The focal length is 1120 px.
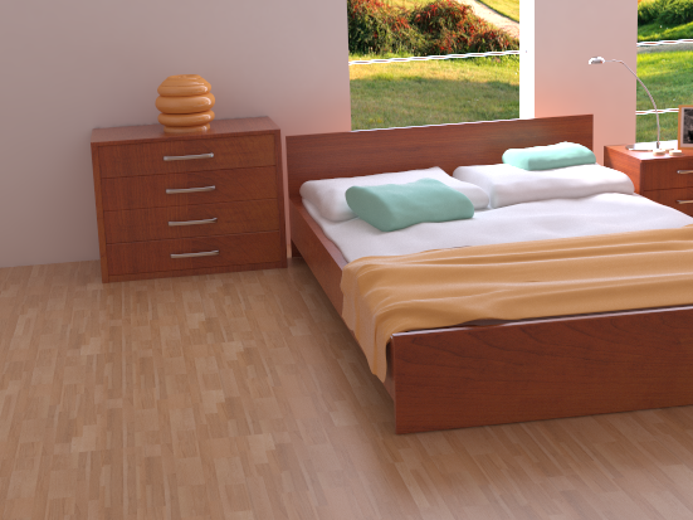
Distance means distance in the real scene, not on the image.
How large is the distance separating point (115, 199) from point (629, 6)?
260 cm

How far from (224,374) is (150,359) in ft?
1.04

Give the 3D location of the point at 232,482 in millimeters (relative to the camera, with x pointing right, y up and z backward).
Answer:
(-303, -584, -2961)

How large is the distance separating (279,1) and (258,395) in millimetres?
2198

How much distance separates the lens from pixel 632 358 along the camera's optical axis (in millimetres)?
3308

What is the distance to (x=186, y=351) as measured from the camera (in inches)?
155

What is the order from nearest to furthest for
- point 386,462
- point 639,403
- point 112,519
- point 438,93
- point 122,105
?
point 112,519 < point 386,462 < point 639,403 < point 122,105 < point 438,93

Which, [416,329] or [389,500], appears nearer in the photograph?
[389,500]

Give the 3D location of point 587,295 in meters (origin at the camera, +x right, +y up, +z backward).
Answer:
(0.71, -0.10, -3.37)

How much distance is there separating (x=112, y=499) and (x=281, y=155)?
221 cm

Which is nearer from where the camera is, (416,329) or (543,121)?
(416,329)

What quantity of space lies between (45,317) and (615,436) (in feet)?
7.41

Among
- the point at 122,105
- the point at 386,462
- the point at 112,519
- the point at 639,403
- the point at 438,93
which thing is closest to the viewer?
the point at 112,519

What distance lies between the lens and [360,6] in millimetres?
7193

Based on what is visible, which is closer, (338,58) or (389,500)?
(389,500)

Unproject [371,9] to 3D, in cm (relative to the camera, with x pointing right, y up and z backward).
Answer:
(16, 163, -721)

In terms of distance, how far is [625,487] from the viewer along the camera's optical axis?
114 inches

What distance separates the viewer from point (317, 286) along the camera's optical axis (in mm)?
4649

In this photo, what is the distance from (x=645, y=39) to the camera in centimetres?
739

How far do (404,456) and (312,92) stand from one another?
2.47m

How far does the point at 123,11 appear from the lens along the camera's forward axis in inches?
193

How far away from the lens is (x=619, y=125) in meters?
5.51

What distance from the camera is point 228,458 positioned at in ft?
10.2
